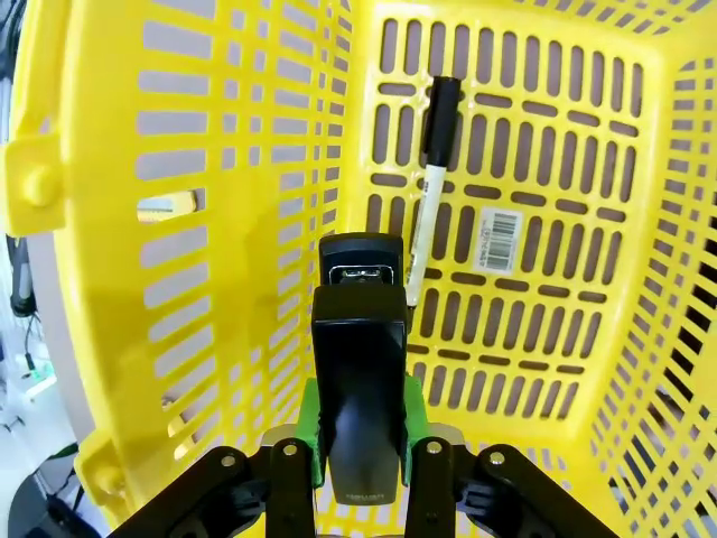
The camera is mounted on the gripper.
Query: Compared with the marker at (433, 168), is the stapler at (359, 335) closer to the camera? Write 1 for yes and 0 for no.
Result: 1
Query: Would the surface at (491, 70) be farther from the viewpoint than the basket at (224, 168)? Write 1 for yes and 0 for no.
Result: 1
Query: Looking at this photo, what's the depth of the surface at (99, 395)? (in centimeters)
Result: 9.2 cm
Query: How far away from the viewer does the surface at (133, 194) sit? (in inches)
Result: 3.6 in
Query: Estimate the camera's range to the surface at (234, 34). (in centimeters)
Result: 11.2 cm
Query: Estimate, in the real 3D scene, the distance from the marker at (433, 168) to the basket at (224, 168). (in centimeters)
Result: 12.4 cm
